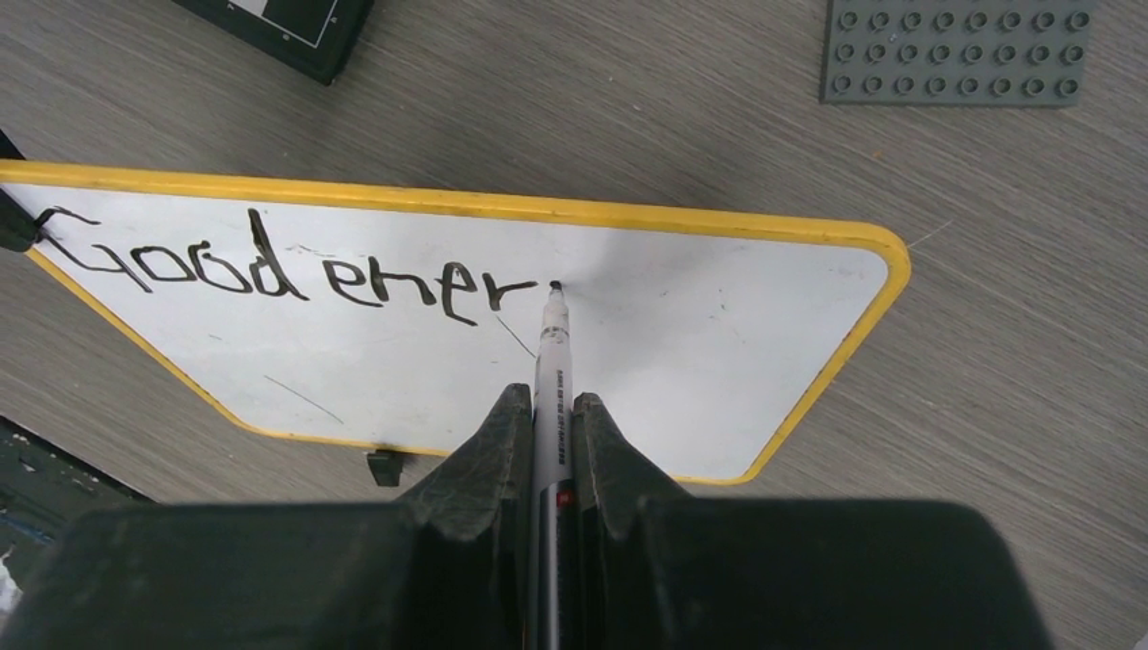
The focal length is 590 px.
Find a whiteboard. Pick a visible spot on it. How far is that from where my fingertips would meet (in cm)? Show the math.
Where the fingertips would meet: pixel (555, 403), depth ≈ 14.9 cm
Whiteboard: pixel (340, 314), depth ≈ 22.5 cm
Ahead = object depth − fingertip depth = 22.5 − 14.9 = 7.6 cm
Right of the fingertips ≈ -8.4 cm
Down from the fingertips ≈ -2.5 cm
Total distance = √(ahead² + right² + down²) = √(7.6² + (-8.4)² + (-2.5)²) = 11.6 cm
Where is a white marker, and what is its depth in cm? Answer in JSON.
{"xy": [551, 616], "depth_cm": 8.6}
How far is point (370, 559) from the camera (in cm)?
3.6
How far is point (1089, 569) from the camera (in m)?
0.35
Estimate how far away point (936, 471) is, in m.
0.35
